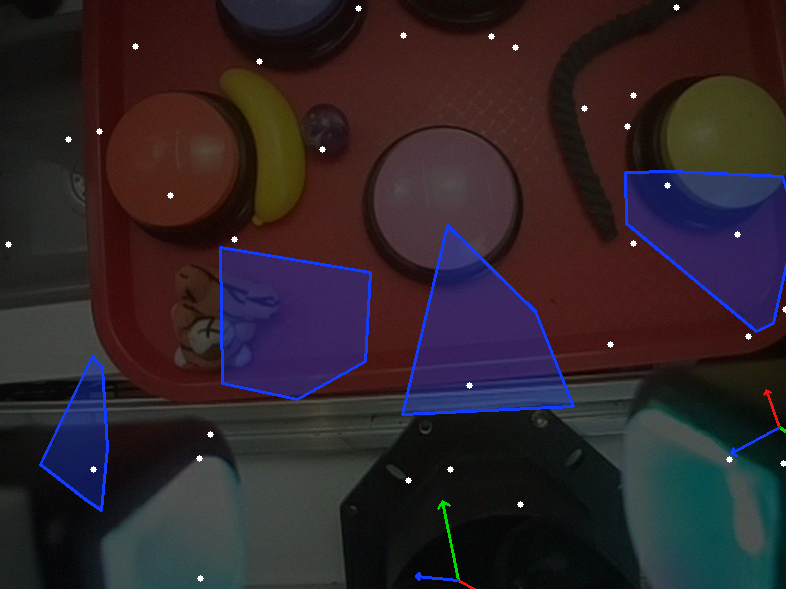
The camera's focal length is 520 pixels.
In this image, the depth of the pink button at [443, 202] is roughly 0.262 metres.
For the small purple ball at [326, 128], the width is 0.024 metres.
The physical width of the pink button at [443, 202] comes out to 0.080 metres.
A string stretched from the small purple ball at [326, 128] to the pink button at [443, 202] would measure 0.072 metres.
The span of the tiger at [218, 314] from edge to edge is 0.044 metres.
